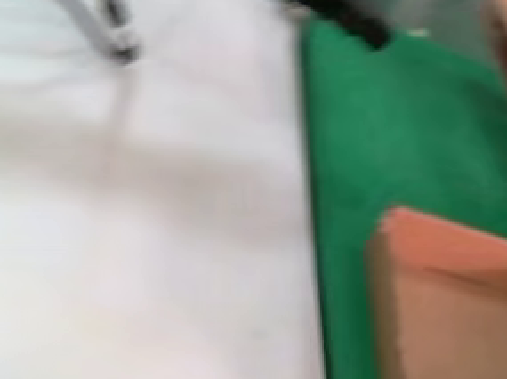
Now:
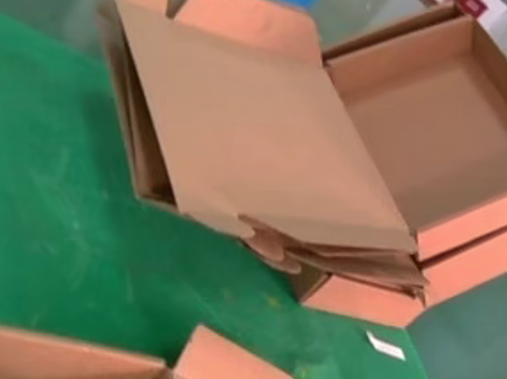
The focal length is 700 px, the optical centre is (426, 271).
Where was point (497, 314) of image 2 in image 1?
out of view
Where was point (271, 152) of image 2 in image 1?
out of view
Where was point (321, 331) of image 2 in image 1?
out of view
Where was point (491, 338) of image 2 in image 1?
out of view
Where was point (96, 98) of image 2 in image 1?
[473, 85]
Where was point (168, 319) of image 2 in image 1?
out of view
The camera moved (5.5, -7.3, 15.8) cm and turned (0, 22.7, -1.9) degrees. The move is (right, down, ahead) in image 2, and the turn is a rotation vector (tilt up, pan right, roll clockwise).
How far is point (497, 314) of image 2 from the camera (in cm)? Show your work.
Same point in image 1: out of view, so can't triangulate
Depth by eye ≈ 362.3 cm
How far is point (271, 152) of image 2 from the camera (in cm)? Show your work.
Same point in image 1: out of view, so can't triangulate
Depth by eye ≈ 61.1 cm
